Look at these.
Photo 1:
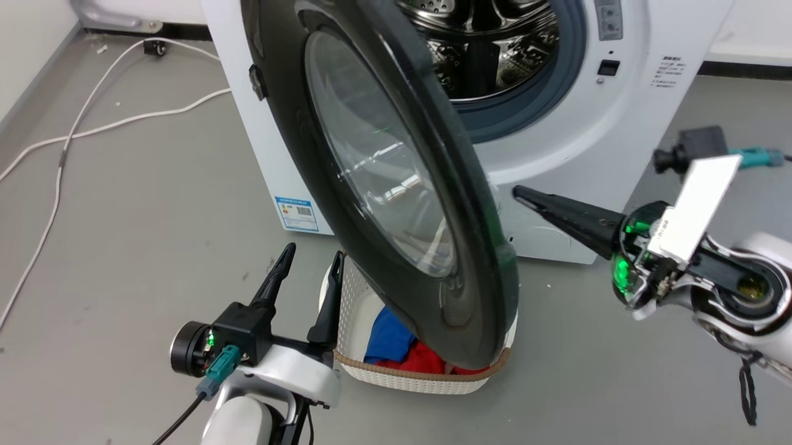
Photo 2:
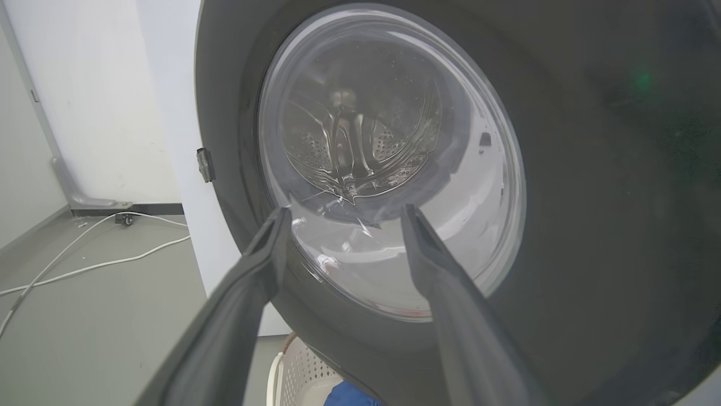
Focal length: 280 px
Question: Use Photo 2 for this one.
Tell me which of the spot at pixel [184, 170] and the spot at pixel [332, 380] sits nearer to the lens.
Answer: The spot at pixel [184, 170]

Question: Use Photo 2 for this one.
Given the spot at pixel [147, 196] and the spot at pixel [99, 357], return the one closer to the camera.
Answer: The spot at pixel [99, 357]

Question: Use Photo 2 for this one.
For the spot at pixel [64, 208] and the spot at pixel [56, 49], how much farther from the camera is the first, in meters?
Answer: 0.187 metres

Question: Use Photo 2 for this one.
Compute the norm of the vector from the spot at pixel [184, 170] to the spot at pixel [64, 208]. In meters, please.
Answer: 0.982 metres

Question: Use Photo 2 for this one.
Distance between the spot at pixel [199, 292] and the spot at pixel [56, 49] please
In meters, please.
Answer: 0.858 metres

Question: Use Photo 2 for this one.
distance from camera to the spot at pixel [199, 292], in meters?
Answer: 0.748 metres

